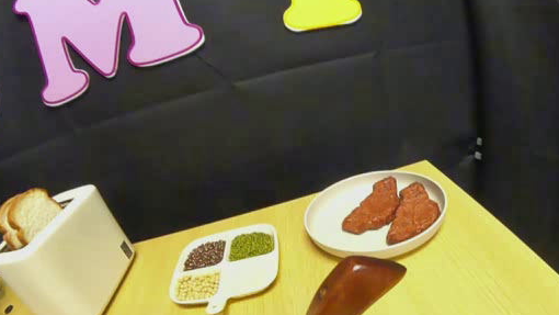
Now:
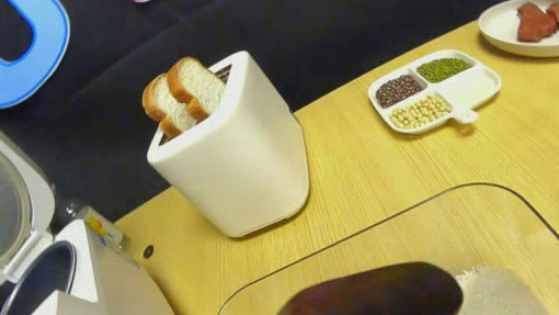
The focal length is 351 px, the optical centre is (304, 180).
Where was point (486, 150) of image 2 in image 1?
out of view
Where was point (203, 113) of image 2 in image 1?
[24, 242]
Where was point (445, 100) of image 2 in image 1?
[219, 283]
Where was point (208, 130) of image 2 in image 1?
[20, 257]
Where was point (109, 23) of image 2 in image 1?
[24, 115]
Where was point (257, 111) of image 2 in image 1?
[62, 251]
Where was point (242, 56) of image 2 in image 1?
[88, 191]
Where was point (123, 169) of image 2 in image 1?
hidden
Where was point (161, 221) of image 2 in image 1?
hidden
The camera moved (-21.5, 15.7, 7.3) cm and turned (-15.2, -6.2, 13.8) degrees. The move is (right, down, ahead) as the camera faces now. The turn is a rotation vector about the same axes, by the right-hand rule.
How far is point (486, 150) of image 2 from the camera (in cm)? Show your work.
Same point in image 1: out of view, so can't triangulate
Depth by eye ~ 33.6 cm
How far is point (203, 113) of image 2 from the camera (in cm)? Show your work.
Same point in image 1: (24, 242)
Lens distortion: too large to triangulate
Depth by eye ~ 34.6 cm
